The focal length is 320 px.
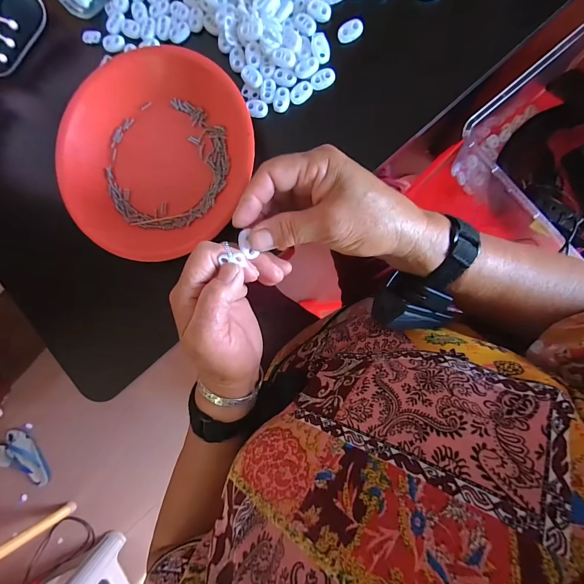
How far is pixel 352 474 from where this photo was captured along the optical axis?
0.191 metres

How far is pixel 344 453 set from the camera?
20.3cm

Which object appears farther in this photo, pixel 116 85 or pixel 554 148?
pixel 554 148

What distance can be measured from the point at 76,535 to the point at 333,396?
1478 millimetres

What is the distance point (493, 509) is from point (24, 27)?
0.545 metres

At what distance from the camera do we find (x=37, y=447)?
1198 millimetres

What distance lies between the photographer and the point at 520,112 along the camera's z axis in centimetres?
52.5

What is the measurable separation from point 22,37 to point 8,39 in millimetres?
13

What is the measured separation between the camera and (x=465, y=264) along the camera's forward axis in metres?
0.236

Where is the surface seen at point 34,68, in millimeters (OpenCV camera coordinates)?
(-286, -249, 355)

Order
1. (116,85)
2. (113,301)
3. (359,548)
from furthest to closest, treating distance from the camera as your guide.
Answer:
(113,301) → (116,85) → (359,548)

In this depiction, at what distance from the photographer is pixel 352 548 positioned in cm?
16.4

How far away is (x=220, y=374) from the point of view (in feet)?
0.743

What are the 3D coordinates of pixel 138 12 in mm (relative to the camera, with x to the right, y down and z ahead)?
(-154, -281, 321)

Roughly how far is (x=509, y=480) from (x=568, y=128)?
1.985ft

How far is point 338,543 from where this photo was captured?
0.554 feet

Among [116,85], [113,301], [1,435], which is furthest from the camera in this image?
[1,435]

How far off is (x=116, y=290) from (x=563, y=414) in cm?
52.0

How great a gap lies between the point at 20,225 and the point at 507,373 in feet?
1.572

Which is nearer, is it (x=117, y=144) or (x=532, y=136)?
(x=117, y=144)

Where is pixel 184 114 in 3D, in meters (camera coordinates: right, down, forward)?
(-0.107, -0.177, 0.318)

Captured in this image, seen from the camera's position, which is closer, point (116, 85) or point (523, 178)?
point (116, 85)

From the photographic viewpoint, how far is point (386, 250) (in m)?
0.226
